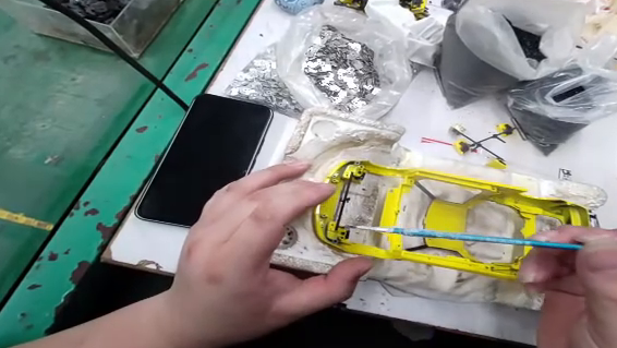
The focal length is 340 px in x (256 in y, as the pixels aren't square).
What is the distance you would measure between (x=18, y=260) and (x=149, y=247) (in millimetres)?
105

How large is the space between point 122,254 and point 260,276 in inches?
6.04

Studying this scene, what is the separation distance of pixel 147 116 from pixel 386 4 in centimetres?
28.5

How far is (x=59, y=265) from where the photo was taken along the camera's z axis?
0.313 metres

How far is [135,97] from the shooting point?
0.352m

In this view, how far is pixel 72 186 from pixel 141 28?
8.35 inches

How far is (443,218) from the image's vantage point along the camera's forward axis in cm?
32.0

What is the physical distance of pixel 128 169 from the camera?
336 mm

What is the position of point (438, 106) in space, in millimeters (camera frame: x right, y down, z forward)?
(147, -102, 365)

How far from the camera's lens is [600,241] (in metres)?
0.155

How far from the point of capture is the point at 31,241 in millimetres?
319

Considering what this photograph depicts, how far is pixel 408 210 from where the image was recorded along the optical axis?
0.315m

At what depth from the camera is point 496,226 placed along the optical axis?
0.322 metres

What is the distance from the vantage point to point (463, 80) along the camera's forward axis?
0.339 m

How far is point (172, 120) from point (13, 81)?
157 mm

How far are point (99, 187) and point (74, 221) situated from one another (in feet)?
0.135

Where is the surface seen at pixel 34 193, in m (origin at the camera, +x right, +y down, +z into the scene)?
(-0.235, 0.019, 0.326)

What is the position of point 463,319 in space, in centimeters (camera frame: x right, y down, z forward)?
(14.1, 17.1, 31.5)
